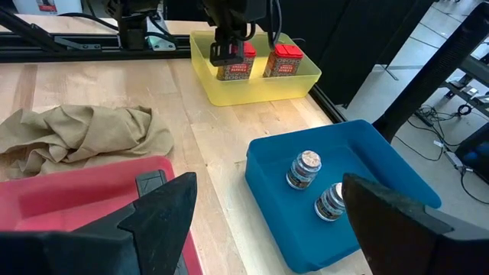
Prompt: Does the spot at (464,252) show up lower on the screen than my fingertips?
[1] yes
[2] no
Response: 1

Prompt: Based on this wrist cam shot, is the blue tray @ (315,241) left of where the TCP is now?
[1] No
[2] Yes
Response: 1

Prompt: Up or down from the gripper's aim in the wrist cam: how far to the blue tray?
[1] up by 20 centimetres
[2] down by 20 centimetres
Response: 2

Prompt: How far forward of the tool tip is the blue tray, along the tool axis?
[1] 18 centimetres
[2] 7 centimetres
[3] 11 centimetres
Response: 1

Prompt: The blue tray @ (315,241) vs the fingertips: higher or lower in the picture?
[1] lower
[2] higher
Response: 1

